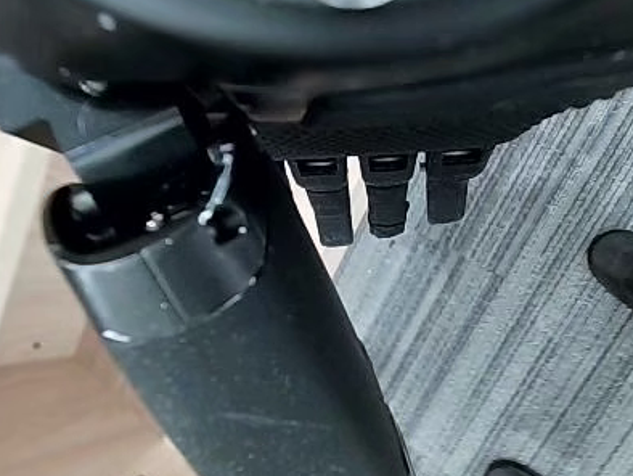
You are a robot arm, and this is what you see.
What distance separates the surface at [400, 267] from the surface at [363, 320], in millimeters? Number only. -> 91
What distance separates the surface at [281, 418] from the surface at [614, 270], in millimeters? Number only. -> 543
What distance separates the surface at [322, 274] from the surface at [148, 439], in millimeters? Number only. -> 728
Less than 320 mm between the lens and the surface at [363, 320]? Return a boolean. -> False
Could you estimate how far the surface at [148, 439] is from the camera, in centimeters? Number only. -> 69.8
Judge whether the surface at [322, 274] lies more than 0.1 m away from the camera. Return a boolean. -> False
